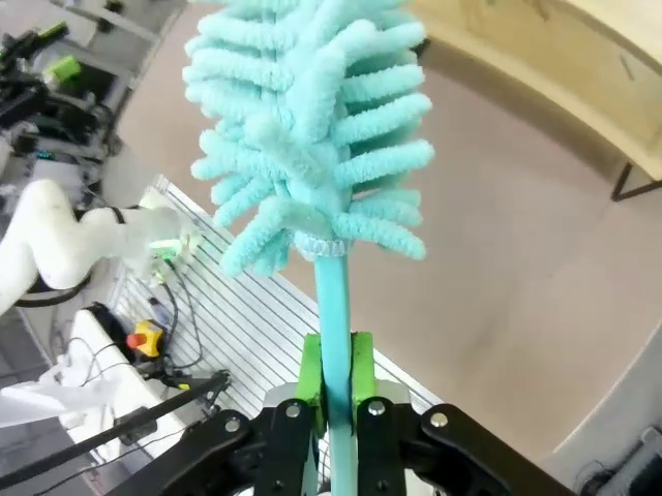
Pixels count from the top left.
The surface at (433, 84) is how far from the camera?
About 55.0 cm.
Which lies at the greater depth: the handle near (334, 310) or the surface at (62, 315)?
The surface at (62, 315).
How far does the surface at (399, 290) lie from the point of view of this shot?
About 58.7 cm.
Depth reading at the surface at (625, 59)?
About 30.7 cm.
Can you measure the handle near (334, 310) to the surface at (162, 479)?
About 6.9 cm.
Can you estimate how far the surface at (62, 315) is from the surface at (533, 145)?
About 307.9 cm.
